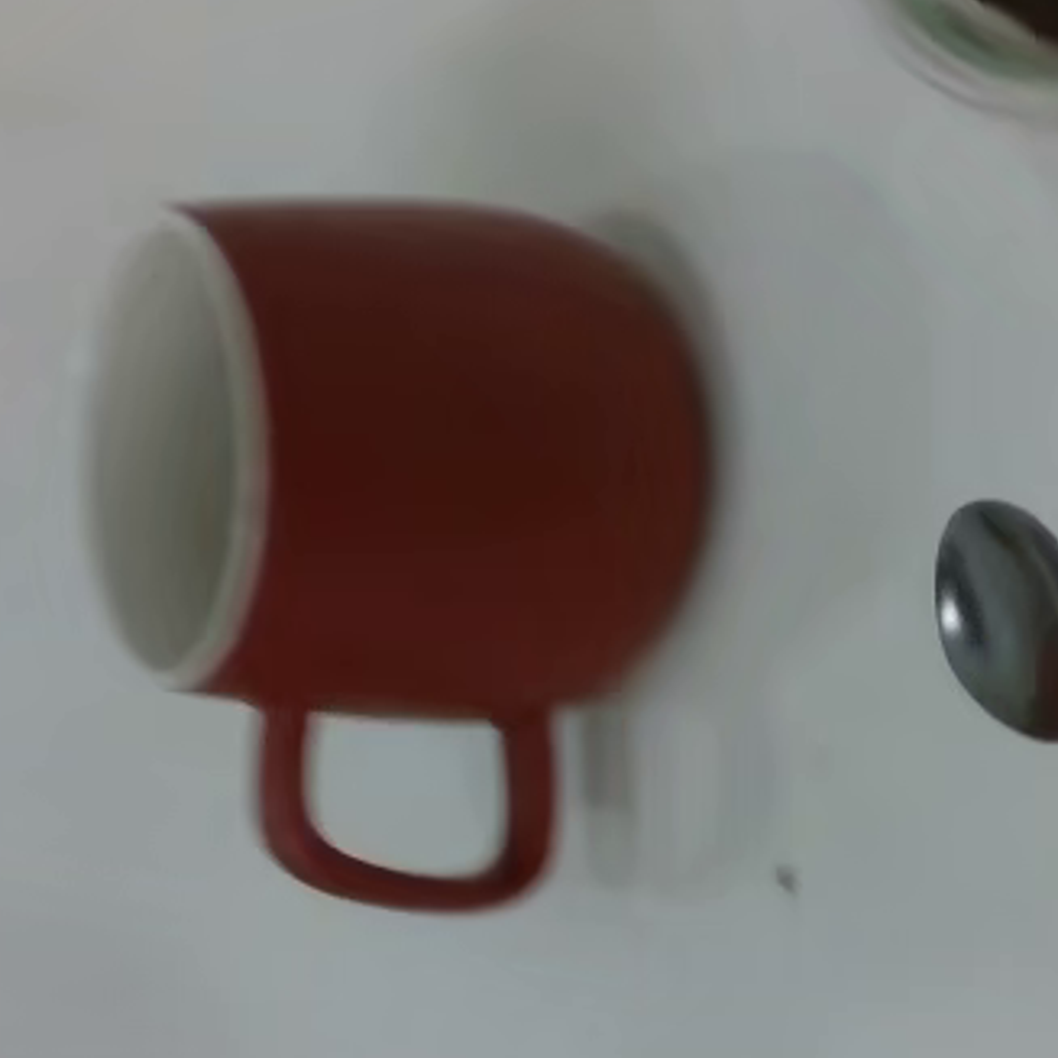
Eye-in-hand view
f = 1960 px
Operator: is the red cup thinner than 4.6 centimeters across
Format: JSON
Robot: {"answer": false}
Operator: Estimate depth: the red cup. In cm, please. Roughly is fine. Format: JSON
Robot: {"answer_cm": 31}
